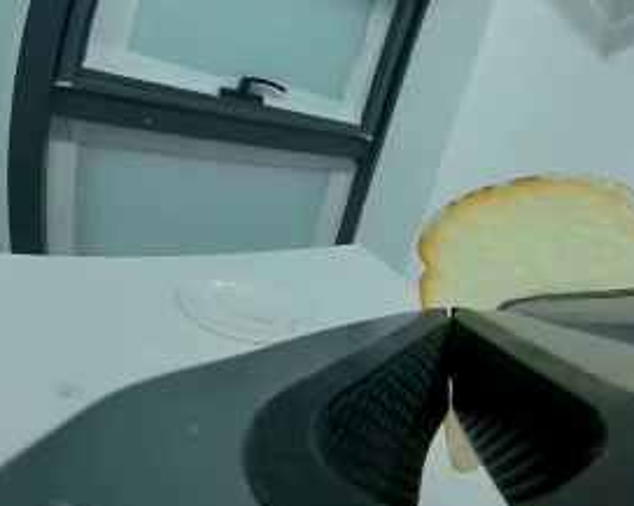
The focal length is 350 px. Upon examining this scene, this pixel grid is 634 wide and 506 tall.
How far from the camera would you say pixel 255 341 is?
0.468 metres

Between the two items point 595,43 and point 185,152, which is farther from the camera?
point 595,43

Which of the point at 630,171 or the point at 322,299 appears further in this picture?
the point at 630,171

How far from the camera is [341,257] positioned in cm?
71.5

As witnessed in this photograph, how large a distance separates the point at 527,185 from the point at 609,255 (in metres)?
0.044

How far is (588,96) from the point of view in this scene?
3.830ft

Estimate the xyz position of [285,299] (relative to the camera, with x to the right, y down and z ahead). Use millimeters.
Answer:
(-46, 68, 556)

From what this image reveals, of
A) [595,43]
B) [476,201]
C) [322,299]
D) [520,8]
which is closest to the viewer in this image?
[476,201]

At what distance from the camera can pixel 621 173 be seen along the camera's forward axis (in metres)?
1.144

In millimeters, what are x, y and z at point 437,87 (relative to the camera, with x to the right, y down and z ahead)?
(310, -441, 839)

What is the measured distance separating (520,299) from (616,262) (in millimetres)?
42

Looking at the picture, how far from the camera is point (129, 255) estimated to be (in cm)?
99.5

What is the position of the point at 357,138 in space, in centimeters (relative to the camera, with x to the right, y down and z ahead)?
(11.3, -33.9, 103.4)

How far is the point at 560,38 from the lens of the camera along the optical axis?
0.893m

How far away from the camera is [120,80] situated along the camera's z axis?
71.4 centimetres

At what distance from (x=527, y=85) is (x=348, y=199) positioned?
744 millimetres

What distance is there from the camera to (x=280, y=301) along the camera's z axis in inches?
21.62

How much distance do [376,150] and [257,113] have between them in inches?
15.47

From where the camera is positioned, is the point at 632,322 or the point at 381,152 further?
the point at 381,152

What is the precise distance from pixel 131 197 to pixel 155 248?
0.162 meters

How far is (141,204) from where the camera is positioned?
36.78 inches

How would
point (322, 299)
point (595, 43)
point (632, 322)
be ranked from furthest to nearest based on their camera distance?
point (595, 43), point (322, 299), point (632, 322)

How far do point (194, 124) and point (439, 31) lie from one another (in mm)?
700
